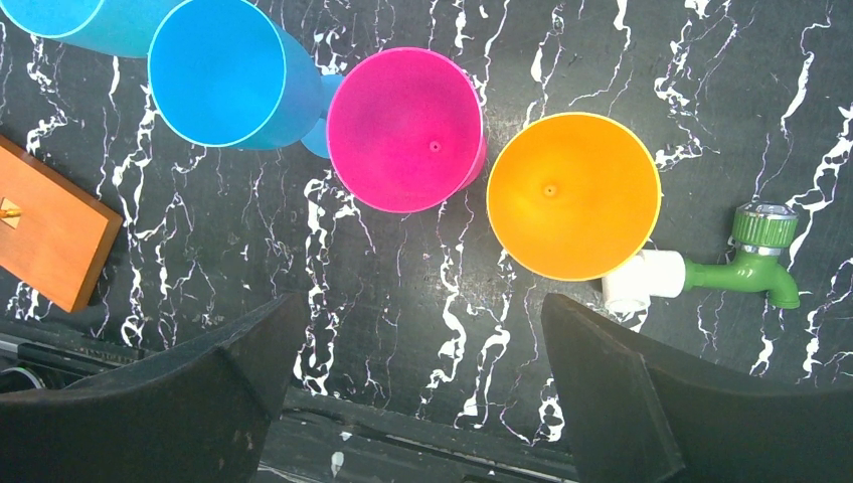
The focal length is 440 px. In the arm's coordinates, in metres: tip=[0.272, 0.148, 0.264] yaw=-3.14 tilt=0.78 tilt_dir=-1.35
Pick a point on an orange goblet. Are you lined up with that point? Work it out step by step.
Orange goblet: at (574, 197)
Spot straight below the gripper: (472, 233)
Offset right in the image ≈ 0.079 m
Offset up in the image ≈ 0.032 m
Image right, in the arm's axes = (cos(yaw), sin(yaw)) = (cos(-3.14), sin(-3.14)) = (-1.000, -0.002)
Image up, in the arm's axes = (-sin(yaw), cos(yaw)) = (0.002, -1.000)
Move = offset right × image right + offset up × image up = 0.079 × (-1.000, -0.002) + 0.032 × (0.002, -1.000) = (-0.079, -0.032) m
Target = tip + move = (0.272, 0.148) + (-0.079, -0.032) = (0.193, 0.116) m
Distance to move = √((-0.079)² + (-0.032)²) = 0.085 m
Lined up (within 0.02 m)? 0.085 ≥ 0.02, so no
